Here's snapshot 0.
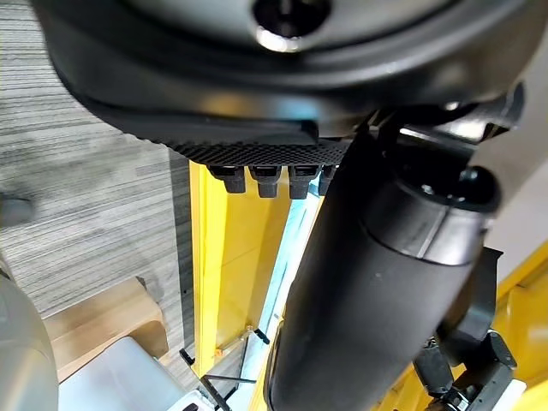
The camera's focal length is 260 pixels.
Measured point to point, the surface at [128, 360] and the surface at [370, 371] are 0.86 meters apart.
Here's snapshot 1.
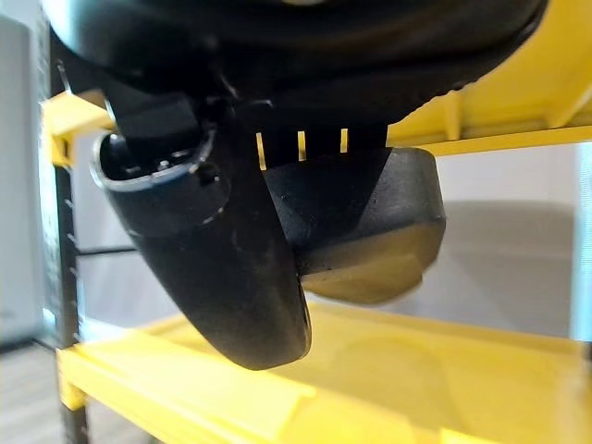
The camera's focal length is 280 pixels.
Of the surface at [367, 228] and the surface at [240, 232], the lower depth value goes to the surface at [240, 232].
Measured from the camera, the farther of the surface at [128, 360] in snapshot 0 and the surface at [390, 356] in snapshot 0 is the surface at [128, 360] in snapshot 0.
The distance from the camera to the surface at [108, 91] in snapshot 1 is 0.05 meters.
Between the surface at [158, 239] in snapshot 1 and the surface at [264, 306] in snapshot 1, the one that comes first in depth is the surface at [158, 239] in snapshot 1.
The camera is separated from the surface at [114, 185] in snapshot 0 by 0.72 meters.
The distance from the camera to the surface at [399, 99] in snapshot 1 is 0.06 meters.
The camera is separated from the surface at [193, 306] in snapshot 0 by 1.33 meters.
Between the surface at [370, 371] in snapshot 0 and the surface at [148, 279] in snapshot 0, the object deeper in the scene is the surface at [148, 279] in snapshot 0.
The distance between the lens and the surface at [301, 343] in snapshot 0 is 0.08 meters.
